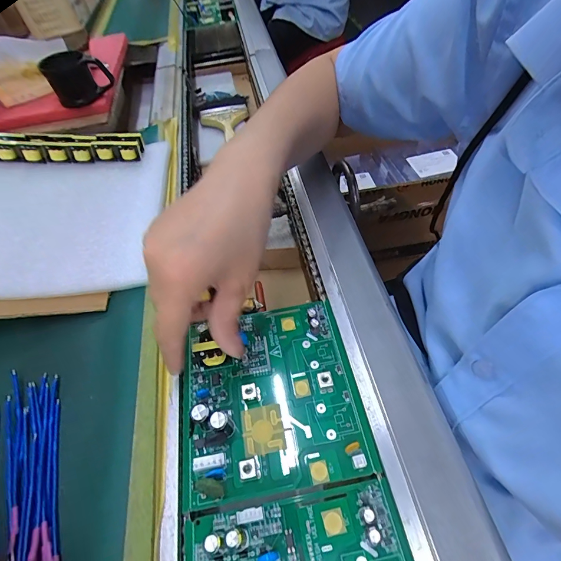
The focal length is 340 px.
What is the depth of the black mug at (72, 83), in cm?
46.3
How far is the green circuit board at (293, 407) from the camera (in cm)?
24.2
